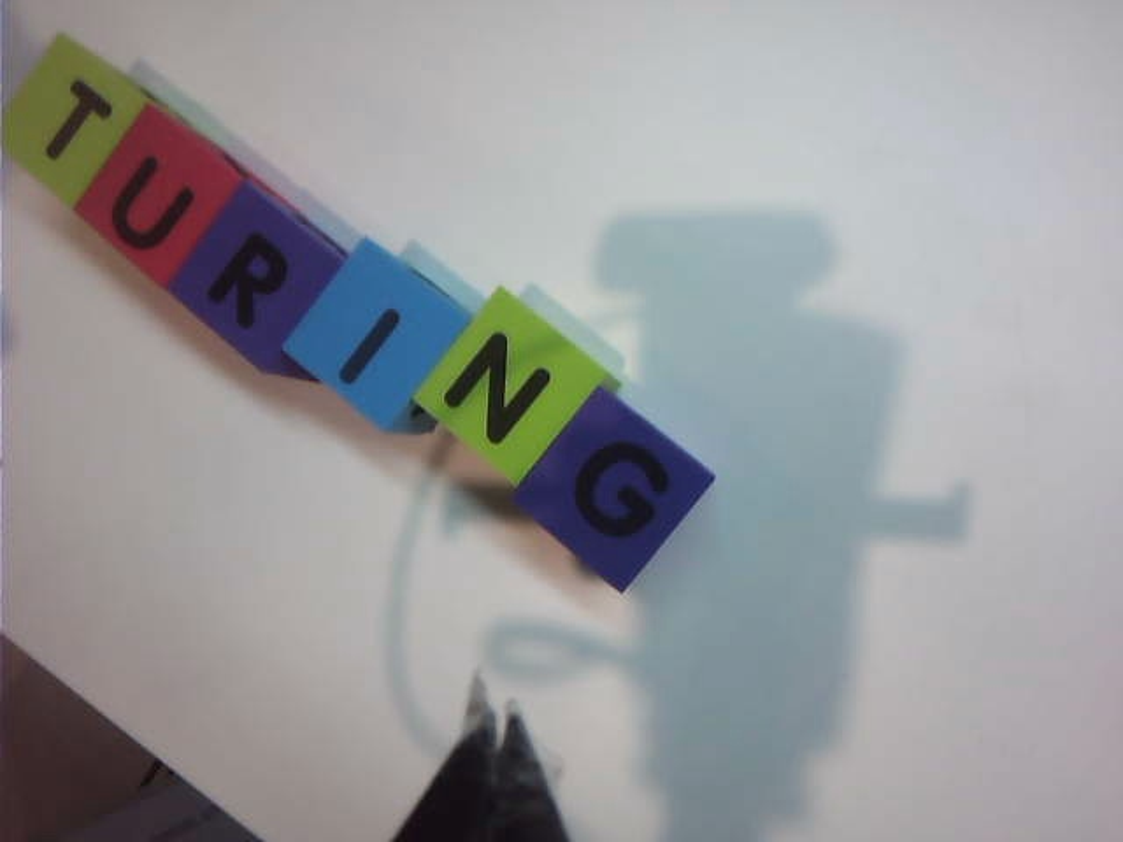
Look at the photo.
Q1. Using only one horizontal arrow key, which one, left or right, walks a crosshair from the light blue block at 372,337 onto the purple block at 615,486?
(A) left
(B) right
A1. B

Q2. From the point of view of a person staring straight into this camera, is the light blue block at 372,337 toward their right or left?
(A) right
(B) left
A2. A

